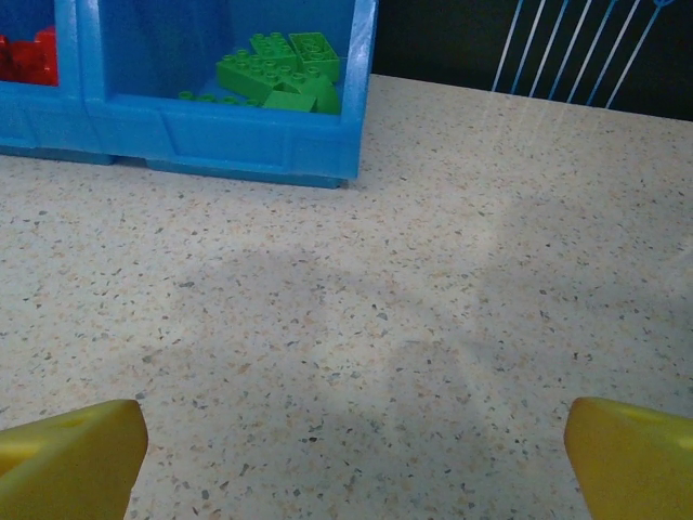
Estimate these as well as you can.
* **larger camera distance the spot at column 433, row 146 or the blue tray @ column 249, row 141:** the spot at column 433, row 146
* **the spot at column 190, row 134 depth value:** 0.235 m
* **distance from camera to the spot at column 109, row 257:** 0.227 m
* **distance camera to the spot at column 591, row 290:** 0.232 m
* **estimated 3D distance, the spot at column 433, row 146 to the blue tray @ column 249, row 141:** 0.150 m
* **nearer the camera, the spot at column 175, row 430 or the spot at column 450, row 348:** the spot at column 175, row 430
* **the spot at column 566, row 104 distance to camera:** 0.387 m
